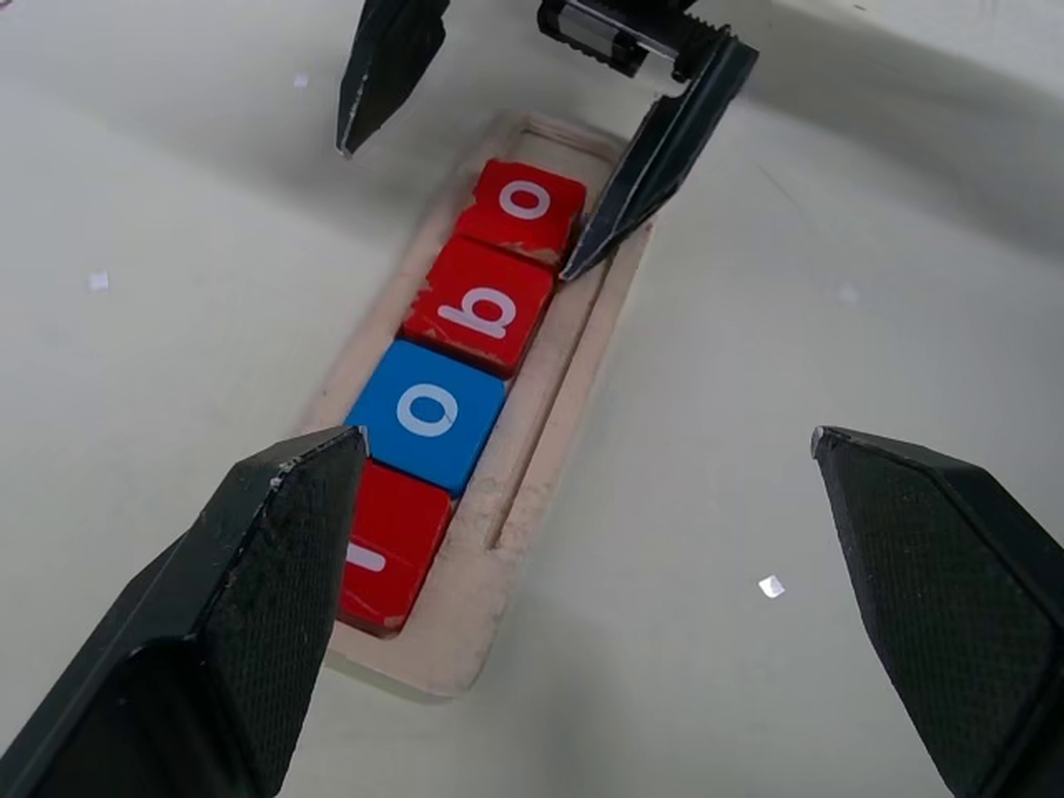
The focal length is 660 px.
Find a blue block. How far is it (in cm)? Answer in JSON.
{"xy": [426, 408], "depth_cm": 15.3}
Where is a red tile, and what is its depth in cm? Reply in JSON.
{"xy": [482, 300], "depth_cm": 16.7}
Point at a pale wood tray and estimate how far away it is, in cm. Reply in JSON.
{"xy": [438, 655], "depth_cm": 13.3}
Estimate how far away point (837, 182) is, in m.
0.206
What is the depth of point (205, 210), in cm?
18.6
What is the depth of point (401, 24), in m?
0.172
